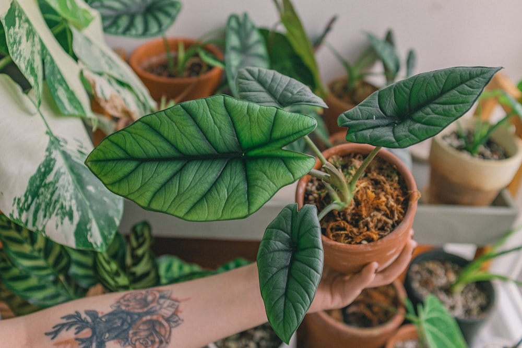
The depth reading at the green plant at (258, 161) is 495 mm.
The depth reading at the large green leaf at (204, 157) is 499 mm.
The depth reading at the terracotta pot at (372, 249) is 558 mm.
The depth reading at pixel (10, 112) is 629 mm.
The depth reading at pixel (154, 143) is 491 mm.
